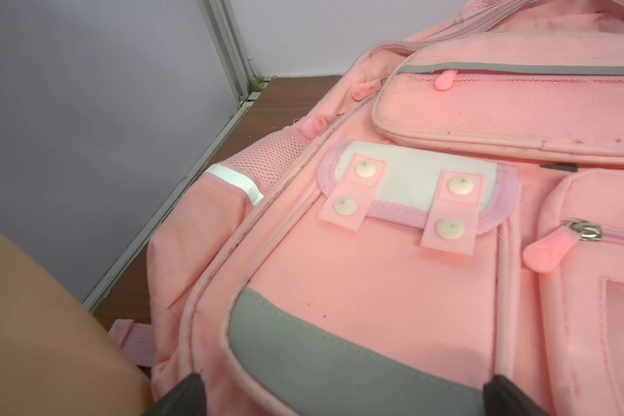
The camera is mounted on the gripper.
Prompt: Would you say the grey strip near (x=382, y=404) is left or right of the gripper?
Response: Relative to the gripper, the grey strip near (x=382, y=404) is on the right.

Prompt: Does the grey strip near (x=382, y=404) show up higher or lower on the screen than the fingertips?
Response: The grey strip near (x=382, y=404) is lower in the 2D image.

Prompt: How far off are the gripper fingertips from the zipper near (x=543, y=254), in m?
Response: Measured at the fingertips, my distance to the zipper near (x=543, y=254) is 0.100 meters.

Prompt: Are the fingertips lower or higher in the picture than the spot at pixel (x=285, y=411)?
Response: In the picture, the fingertips appear higher than the spot at pixel (x=285, y=411).

